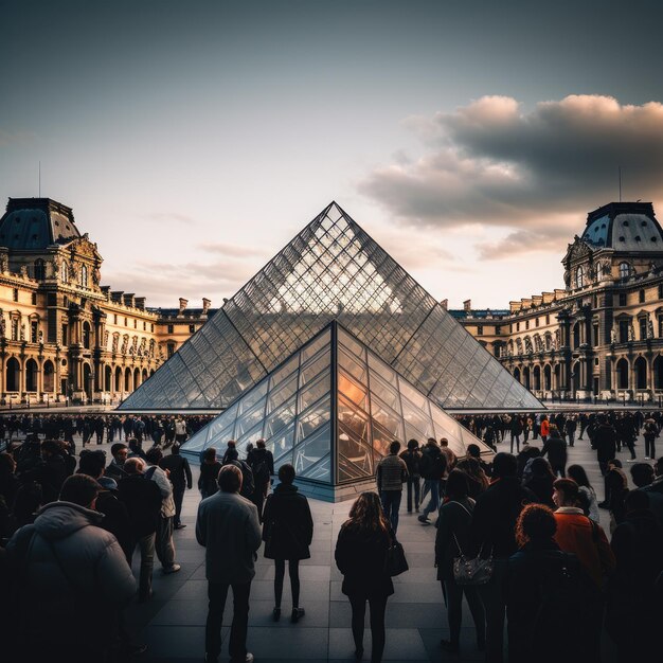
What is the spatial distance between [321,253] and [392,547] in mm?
23317

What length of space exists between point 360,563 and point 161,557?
3.17m

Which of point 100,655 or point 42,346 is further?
point 42,346

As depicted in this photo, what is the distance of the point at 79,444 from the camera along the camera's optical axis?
2131 centimetres

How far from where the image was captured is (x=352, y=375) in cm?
1212

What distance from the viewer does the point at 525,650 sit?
8.89ft

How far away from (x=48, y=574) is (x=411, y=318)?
76.6ft

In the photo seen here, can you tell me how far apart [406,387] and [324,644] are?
966 cm

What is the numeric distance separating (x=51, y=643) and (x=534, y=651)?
7.33 ft

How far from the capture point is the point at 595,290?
188ft

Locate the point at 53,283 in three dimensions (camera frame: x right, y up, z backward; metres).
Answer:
(-28.14, 4.88, -54.28)

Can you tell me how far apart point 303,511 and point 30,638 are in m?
2.37

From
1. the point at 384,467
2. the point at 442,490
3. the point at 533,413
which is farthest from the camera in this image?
the point at 533,413

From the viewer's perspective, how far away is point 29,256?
185ft

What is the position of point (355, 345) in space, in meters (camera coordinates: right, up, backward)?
(0.61, -0.36, -13.69)

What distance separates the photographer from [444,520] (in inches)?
157

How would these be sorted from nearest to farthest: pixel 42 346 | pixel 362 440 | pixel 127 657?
pixel 127 657, pixel 362 440, pixel 42 346

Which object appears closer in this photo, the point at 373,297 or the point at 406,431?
the point at 406,431

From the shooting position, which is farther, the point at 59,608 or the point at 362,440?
the point at 362,440

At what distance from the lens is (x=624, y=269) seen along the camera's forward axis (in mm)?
58938

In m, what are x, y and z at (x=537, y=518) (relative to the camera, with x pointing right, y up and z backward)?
(1.06, -0.96, -2.77)

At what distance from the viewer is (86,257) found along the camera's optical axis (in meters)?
60.3

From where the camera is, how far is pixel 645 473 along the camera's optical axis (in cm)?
512
